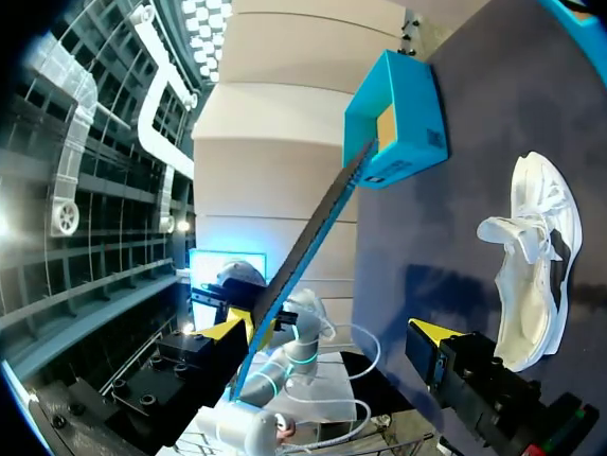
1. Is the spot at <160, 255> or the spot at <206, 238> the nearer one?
the spot at <206, 238>
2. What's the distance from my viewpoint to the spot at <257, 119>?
1.7 m
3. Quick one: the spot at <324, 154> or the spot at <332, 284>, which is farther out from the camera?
the spot at <332, 284>
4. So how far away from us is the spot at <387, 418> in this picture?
1.5 m
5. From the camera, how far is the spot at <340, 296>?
2.0 m
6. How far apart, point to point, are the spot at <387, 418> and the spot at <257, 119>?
3.0 m
